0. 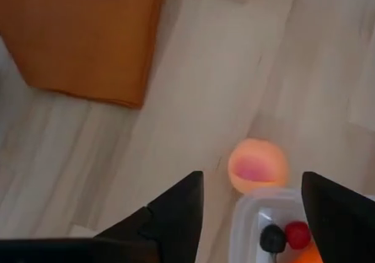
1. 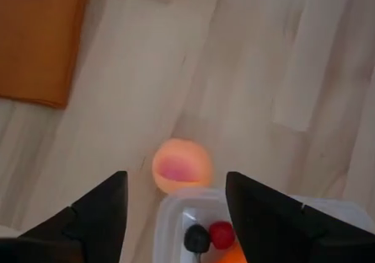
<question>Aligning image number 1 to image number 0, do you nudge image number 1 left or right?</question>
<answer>right</answer>
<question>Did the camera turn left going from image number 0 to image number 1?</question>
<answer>no</answer>
